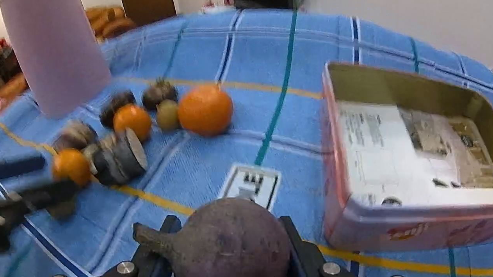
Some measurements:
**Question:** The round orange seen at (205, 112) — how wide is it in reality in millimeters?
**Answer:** 47 mm

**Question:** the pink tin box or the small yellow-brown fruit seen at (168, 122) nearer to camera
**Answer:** The pink tin box

